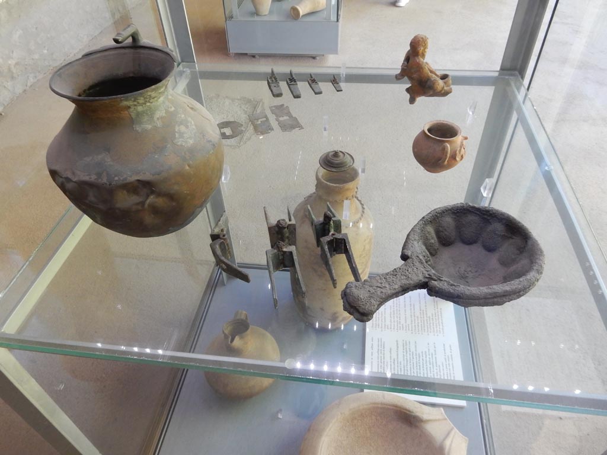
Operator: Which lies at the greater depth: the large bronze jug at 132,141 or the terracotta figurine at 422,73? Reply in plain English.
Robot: Looking at the large bronze jug at 132,141 and the terracotta figurine at 422,73, the one further back is the terracotta figurine.
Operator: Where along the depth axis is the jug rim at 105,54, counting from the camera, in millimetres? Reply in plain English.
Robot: Seen from the camera, the jug rim at 105,54 lies at a depth of 780 millimetres.
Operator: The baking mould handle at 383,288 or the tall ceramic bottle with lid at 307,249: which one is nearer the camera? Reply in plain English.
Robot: Between the tall ceramic bottle with lid at 307,249 and the baking mould handle at 383,288, the nearer to the camera turns out to be the baking mould handle.
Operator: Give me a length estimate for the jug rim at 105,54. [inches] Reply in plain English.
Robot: At its longest, the jug rim at 105,54 measures roughly 6.0 inches.
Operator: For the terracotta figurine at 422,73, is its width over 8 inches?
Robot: No
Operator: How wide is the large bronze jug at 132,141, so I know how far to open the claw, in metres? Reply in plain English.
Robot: The width of the large bronze jug at 132,141 is 0.199 metres.
